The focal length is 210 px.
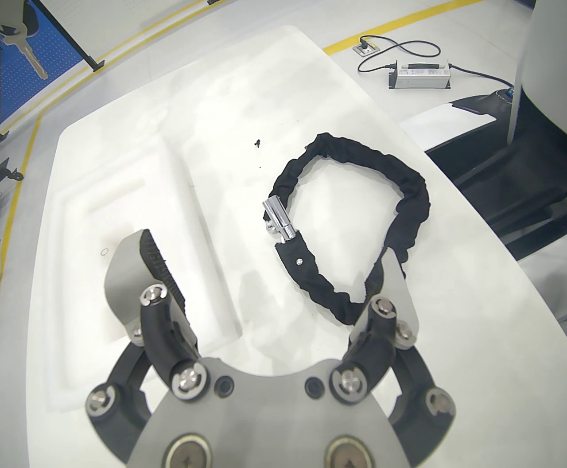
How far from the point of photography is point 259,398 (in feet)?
0.18

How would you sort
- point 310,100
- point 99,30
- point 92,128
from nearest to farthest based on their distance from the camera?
point 310,100, point 92,128, point 99,30

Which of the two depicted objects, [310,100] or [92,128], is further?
[92,128]

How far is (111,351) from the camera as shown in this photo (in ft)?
0.67

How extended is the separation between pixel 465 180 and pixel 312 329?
601 millimetres

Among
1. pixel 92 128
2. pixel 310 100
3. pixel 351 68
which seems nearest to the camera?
pixel 310 100

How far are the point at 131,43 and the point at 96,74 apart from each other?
19.03 inches

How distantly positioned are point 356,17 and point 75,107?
2.53 meters

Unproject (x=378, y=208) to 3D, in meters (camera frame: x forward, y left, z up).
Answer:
(0.240, -0.123, 0.035)

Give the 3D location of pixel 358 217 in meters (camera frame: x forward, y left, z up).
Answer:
(0.241, -0.099, 0.024)

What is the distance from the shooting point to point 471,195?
50.3 centimetres

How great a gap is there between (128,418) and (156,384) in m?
0.19

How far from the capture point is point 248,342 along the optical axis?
21.2cm

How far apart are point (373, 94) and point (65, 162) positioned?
1279mm

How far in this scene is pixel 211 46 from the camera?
1.62 meters

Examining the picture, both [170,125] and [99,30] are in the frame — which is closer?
[170,125]

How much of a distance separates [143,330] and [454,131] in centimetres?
72.4

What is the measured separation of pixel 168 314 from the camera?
8.0cm

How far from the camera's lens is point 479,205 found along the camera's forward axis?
48.8 centimetres

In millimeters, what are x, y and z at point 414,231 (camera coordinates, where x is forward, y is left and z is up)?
(203, -140, 7)

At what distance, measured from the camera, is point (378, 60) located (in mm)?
1125

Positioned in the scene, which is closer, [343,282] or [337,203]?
[343,282]

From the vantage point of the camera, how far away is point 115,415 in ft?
0.20
